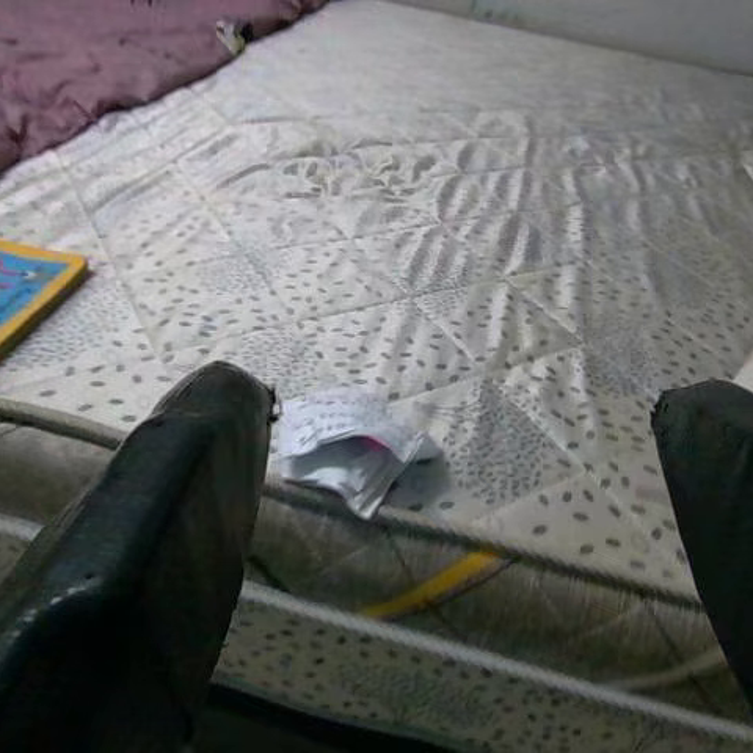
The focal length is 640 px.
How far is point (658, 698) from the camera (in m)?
0.347
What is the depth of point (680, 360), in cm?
49.9
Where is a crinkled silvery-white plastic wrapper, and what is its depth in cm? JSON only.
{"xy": [342, 443], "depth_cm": 33.8}
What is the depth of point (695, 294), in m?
0.588
